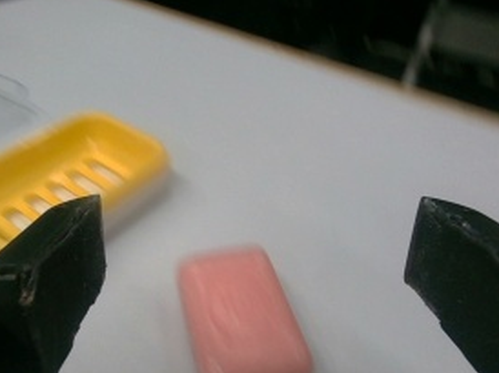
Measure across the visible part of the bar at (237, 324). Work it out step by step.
True size ~ 5.2 cm
Endpoints: (190, 339), (291, 309)
Apparent size = sqrt((291 - 190)**2 + (339 - 309)**2) = 105 px
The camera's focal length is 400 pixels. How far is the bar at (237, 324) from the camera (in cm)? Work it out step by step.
Distance from the camera = focal length * true size / apparent size = 400 * 5.2 / 105 = 19.8 cm
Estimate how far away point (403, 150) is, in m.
0.353
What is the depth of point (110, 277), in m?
0.242
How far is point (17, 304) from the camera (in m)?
0.062
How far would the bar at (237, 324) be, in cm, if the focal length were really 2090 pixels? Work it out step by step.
Distance from the camera = focal length * true size / apparent size = 2090 * 5.2 / 105 = 103.5 cm
